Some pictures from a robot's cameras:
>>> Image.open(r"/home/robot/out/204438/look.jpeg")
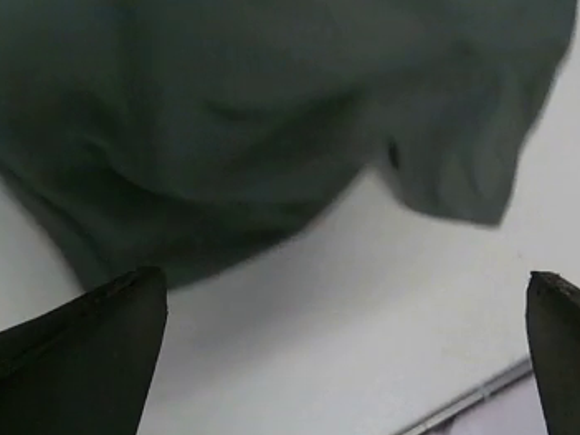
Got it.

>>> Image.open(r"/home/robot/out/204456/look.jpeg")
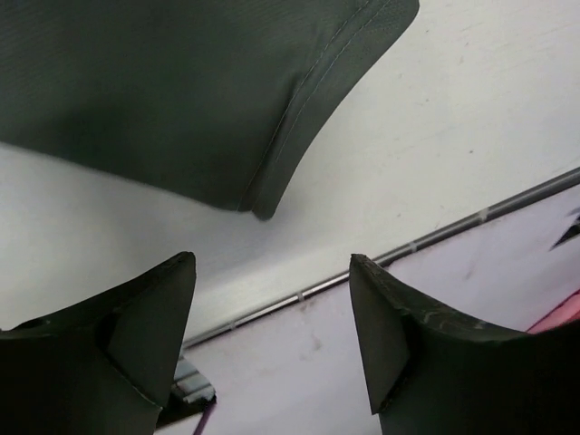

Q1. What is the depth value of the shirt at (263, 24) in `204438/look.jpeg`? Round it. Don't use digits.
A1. twenty-one centimetres

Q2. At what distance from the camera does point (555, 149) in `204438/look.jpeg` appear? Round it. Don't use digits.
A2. twenty-nine centimetres

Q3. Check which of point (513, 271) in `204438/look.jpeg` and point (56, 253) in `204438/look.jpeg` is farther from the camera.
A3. point (513, 271) in `204438/look.jpeg`

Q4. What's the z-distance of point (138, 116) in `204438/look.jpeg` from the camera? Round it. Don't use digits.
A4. twenty-one centimetres

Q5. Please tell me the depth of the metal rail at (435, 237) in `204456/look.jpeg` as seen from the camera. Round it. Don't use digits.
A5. twenty-eight centimetres

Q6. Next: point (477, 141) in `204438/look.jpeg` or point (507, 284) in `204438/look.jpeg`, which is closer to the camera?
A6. point (477, 141) in `204438/look.jpeg`

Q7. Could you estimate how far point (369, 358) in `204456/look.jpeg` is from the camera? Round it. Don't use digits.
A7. eleven centimetres

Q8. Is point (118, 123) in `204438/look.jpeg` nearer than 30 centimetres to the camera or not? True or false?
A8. true

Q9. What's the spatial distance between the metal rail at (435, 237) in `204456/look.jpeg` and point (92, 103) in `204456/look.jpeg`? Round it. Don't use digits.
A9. twenty-five centimetres

